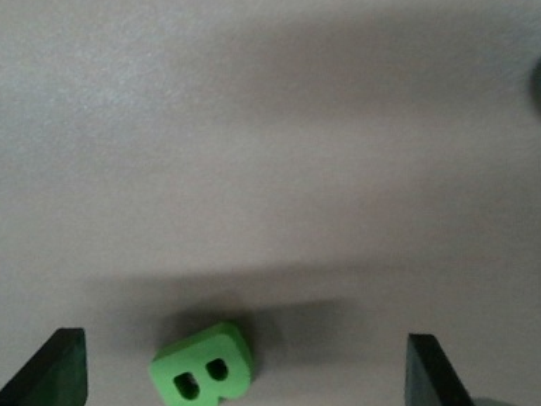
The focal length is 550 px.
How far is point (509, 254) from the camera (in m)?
0.17
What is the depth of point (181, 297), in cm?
17.8
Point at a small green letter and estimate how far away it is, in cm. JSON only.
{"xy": [200, 371], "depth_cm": 17.4}
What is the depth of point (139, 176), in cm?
17.3
